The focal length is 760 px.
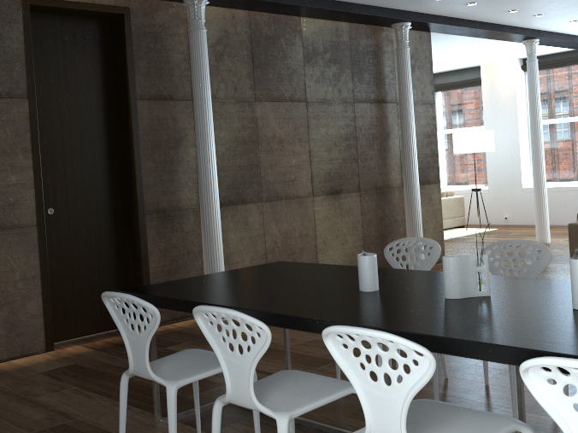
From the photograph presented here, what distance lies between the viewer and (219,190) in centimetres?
717

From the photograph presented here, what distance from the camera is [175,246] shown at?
269 inches

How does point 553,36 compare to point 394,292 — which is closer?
point 394,292

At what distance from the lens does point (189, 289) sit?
3.91 m

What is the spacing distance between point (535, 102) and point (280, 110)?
4.70 meters

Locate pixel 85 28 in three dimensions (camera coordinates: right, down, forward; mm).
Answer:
(-1762, -1624, 6448)

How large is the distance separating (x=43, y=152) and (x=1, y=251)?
94 centimetres

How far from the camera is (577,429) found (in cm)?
191

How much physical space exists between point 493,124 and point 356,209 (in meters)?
6.36

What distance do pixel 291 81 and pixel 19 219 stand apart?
324 cm

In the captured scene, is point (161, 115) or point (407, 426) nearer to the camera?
point (407, 426)

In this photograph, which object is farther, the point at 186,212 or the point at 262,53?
the point at 262,53

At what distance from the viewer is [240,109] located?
7345mm

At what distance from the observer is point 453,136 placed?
13169 millimetres

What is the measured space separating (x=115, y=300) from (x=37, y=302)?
278 centimetres

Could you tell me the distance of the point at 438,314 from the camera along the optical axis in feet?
9.52

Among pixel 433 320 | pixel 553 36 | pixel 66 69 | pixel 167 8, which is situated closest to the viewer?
pixel 433 320

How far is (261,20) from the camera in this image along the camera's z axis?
7.53m

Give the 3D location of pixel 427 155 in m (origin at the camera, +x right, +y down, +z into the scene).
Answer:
(1.71, -0.75, 9.41)

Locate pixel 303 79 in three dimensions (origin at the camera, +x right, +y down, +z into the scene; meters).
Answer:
(0.15, -1.44, 7.93)

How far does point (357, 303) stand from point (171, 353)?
9.21 ft

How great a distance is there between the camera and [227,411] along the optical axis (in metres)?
4.25

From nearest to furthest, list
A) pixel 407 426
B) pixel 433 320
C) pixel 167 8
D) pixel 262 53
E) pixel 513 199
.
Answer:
pixel 407 426, pixel 433 320, pixel 167 8, pixel 262 53, pixel 513 199
